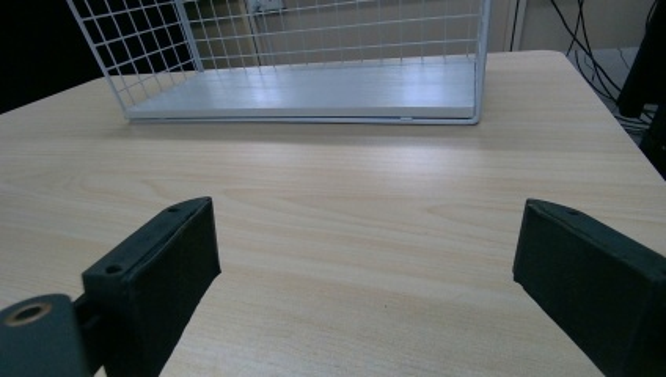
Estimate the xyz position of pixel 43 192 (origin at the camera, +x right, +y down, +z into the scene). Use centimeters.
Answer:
(-25.0, 0.4, 29.3)

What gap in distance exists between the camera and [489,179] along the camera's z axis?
9.00 inches

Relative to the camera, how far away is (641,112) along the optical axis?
1167 millimetres

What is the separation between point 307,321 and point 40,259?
190 mm

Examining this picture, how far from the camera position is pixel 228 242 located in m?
0.212

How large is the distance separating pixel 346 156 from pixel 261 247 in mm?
109

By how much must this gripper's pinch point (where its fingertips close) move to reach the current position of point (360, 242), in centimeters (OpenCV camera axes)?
(0.7, 2.5, 8.5)

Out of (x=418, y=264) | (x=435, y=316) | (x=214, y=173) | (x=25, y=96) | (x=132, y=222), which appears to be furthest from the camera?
(x=25, y=96)

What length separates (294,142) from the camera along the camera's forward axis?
307mm

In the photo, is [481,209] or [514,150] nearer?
[481,209]

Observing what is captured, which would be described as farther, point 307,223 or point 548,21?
point 548,21

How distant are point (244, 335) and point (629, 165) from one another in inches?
10.15

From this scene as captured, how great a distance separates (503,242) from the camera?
18.4 cm

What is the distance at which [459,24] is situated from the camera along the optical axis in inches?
54.86

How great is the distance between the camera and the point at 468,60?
420 millimetres

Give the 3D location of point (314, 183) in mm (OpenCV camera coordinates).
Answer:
(-13, -4, 252)

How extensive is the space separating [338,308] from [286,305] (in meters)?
0.026

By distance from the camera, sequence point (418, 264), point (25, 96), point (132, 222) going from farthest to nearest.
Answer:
point (25, 96) → point (132, 222) → point (418, 264)

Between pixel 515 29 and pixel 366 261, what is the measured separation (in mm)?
1740

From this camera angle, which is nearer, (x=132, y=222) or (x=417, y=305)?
(x=417, y=305)

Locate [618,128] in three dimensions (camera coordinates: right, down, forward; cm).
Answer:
(21.9, -4.6, 26.0)

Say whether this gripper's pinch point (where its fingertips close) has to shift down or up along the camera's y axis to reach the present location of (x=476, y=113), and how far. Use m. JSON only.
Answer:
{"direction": "up", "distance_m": 0.069}

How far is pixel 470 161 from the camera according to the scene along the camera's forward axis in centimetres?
24.9

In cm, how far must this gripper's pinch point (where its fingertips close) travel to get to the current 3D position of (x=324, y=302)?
7.5

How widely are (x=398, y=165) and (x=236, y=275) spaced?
13.9 cm

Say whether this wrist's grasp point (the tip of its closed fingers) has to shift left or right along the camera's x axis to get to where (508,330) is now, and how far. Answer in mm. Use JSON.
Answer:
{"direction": "right", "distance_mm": 66}

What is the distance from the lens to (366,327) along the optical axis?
0.505 ft
